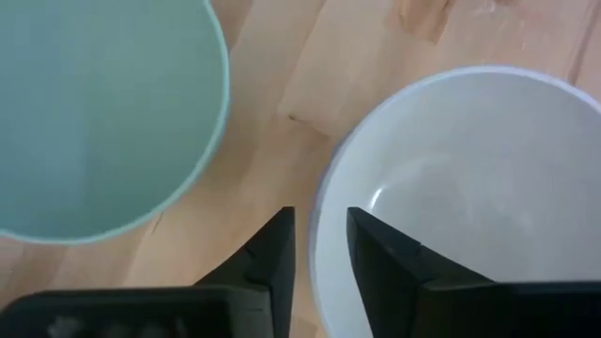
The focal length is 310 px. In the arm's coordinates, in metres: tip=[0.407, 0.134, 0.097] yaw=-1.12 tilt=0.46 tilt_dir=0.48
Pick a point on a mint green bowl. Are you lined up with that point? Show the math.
Mint green bowl: pixel (94, 113)
Going straight down, the gripper lands at: (316, 209)
Offset right in the picture ≈ -0.144 m
Offset up in the picture ≈ 0.062 m
Picture right, in the arm's axes = (cos(yaw), sin(yaw)) = (cos(-1.12), sin(-1.12)) = (0.436, -0.900)
Picture up, in the arm's axes = (-sin(yaw), cos(yaw)) = (0.900, 0.436)
Move = offset right × picture right + offset up × picture up = -0.144 × (0.436, -0.900) + 0.062 × (0.900, 0.436) = (-0.007, 0.157) m
New position = tip + move = (0.407, 0.134) + (-0.007, 0.157) = (0.400, 0.291) m
Distance to move = √((-0.007)² + 0.157²) = 0.157 m
Lined up (within 0.02 m)? 0.157 ≥ 0.02, so no
